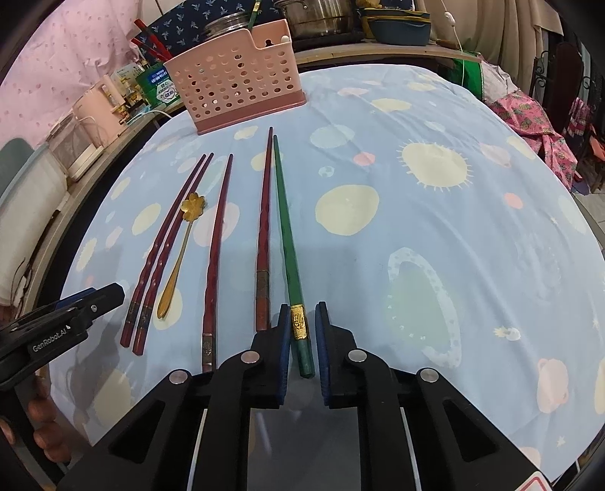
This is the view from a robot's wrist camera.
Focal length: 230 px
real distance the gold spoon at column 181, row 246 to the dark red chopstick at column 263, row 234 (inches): 3.1
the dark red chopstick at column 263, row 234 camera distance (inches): 6.4
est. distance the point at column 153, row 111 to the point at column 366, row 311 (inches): 31.8
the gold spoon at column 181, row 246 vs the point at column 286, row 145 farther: point at column 286, row 145
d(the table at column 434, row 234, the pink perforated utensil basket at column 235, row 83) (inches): 12.6
